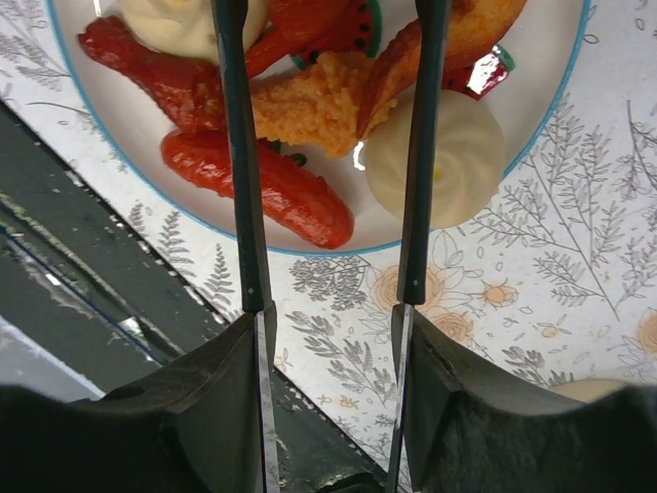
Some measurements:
Prompt: Please give distance of the surface at (219, 350) from the surface at (108, 86). Answer in a sentence.
Response: I get 0.146 m.

Prompt: What's the depth of the surface at (24, 146) in this frame? Tell me briefly.
Response: Maybe 0.226 m.

Prompt: At what distance from the camera does the surface at (516, 402) appear? Tell me briefly.
Response: Maybe 0.062 m.

